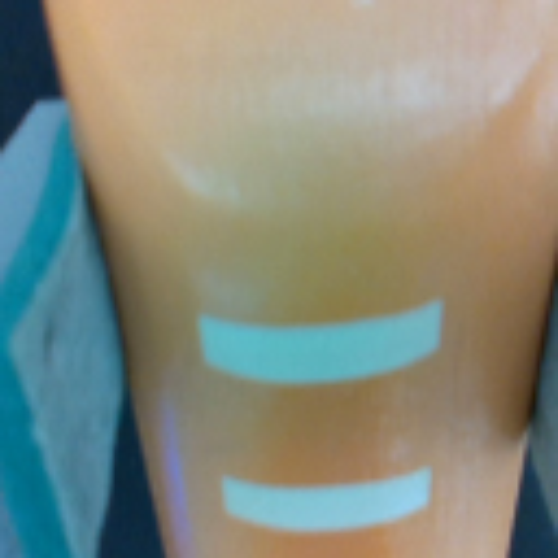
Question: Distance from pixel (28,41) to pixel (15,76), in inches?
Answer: 0.4 in

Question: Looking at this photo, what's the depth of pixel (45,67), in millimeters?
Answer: 173 mm

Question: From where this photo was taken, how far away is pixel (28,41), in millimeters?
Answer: 171 mm

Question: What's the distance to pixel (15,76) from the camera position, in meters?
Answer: 0.174 m

